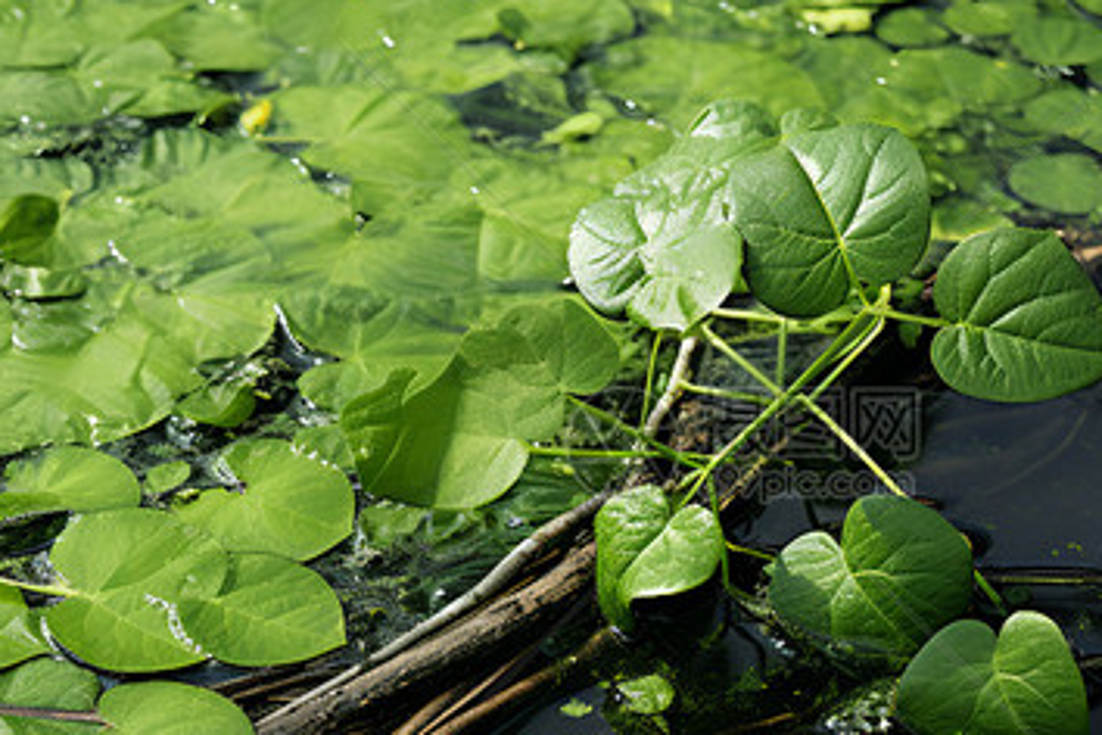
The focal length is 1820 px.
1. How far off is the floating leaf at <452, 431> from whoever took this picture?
75.4 centimetres
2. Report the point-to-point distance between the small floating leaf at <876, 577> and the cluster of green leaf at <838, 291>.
12.4 centimetres
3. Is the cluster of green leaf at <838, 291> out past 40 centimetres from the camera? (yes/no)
yes
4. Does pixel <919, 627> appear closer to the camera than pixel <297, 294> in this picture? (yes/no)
yes
